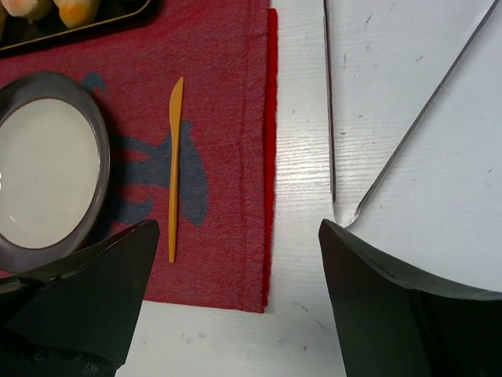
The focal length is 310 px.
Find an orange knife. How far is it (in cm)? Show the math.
Location: (176, 96)
Edges: (169, 261), (177, 82)
Apparent span = √((177 − 169)² + (261 − 82)²) = 179 px
Real span ≈ 18.4 cm
Depth = focal length × real span / apparent span = 310 × 18.4 / 179 = 31.9 cm
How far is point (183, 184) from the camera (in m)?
0.31
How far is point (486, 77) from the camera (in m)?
0.25
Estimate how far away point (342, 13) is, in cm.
29.1
